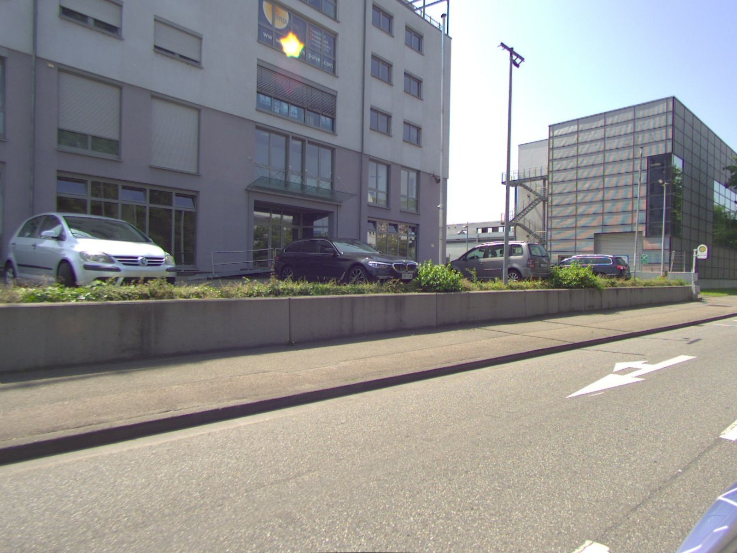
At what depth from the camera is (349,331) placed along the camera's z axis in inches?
365

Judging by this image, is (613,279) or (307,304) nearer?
(307,304)

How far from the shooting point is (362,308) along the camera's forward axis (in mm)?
9499

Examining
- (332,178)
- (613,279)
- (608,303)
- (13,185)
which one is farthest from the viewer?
(332,178)

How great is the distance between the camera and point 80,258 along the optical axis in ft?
23.8

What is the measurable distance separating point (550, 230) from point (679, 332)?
3488 centimetres

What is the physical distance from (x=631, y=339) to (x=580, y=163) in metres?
37.0

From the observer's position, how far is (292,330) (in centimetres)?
838

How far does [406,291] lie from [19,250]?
26.0 ft

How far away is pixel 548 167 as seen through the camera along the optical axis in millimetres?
50184

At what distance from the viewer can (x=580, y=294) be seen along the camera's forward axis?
1637cm

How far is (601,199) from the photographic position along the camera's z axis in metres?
41.7

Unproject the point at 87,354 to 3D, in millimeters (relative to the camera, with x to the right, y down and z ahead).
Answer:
(-3812, 1014, 6186)

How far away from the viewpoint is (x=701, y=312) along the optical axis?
58.5 feet

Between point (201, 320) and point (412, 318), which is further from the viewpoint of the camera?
point (412, 318)

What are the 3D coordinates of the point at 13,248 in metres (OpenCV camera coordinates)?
(-6.85, -0.53, 8.78)

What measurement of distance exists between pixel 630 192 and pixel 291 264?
122ft

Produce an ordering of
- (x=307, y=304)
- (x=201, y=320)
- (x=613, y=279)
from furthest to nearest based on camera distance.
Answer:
1. (x=613, y=279)
2. (x=307, y=304)
3. (x=201, y=320)

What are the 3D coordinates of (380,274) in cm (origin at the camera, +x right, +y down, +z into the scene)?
(28, -5, 1091)

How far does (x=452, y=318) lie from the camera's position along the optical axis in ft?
37.6

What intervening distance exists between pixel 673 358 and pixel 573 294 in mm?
7843

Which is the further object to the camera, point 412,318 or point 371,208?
point 371,208

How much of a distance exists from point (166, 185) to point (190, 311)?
12.3 metres
